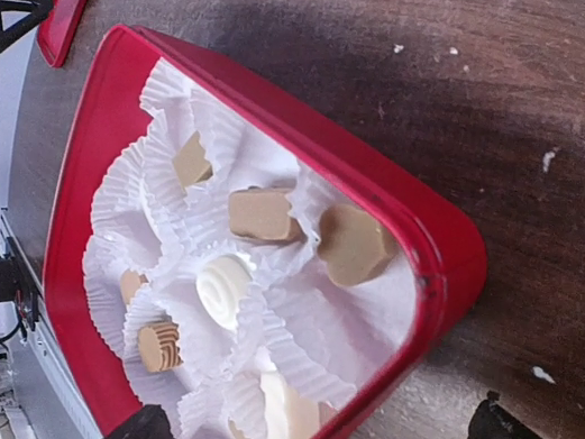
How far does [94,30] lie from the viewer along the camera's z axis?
0.30m

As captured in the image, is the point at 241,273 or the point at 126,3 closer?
the point at 241,273

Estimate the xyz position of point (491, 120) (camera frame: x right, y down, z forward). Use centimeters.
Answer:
(6.4, -3.2, 10.9)

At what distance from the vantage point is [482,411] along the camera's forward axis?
80mm

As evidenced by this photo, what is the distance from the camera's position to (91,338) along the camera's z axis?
0.730ft

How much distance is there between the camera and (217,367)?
166 millimetres

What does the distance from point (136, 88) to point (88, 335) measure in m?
0.16

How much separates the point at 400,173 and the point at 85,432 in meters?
0.42

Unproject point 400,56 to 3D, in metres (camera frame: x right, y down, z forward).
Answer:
(0.039, -0.060, 0.127)

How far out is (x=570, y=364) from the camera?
0.300 ft

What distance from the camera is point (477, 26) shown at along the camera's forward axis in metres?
0.11

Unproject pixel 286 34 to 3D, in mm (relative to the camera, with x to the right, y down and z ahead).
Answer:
(-3, -84, 160)

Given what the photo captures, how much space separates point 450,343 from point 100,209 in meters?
0.20

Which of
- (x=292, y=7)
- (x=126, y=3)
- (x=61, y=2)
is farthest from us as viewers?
(x=61, y=2)

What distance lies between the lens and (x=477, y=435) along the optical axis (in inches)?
3.14

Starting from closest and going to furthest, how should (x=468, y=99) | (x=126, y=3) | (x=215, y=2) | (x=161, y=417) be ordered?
1. (x=161, y=417)
2. (x=468, y=99)
3. (x=215, y=2)
4. (x=126, y=3)

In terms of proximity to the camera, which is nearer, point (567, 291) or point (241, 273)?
point (567, 291)

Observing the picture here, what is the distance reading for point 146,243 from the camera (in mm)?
205

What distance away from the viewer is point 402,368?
2.83 inches

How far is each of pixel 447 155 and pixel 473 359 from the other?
2.74 inches

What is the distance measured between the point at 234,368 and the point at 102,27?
1.039 ft

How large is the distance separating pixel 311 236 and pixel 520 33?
9.9 centimetres

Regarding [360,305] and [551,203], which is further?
[360,305]
